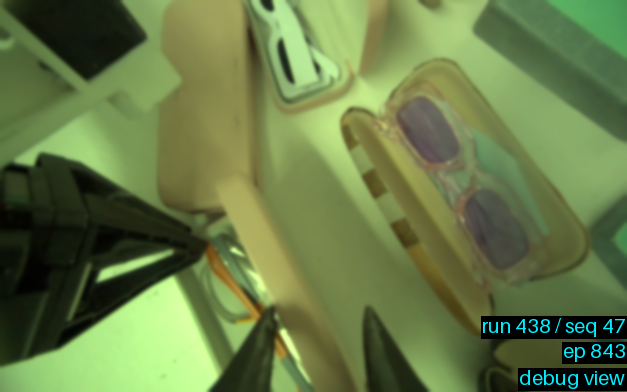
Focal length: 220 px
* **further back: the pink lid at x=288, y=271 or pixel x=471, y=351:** Pixel x=471, y=351
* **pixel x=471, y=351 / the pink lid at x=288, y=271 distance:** 7 inches
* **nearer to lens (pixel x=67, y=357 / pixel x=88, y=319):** Pixel x=88, y=319
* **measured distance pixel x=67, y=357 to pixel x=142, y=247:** 5 inches
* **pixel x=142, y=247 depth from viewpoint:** 5 inches
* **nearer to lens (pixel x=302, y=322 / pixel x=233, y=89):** Pixel x=302, y=322
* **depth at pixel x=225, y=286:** 7 inches
